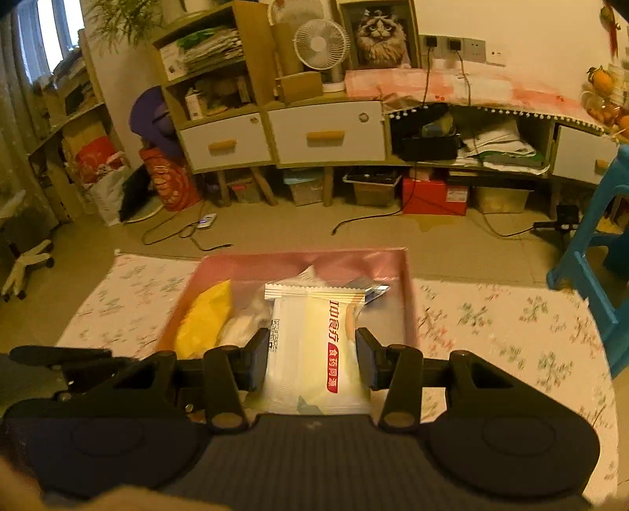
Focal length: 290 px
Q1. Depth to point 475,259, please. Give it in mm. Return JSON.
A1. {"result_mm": 773}

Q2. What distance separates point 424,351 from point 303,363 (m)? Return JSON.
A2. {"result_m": 0.180}

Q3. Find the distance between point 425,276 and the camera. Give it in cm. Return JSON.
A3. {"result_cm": 77.6}

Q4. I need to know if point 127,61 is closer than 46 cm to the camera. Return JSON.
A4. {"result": false}

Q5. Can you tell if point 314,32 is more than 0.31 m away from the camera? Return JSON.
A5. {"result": true}

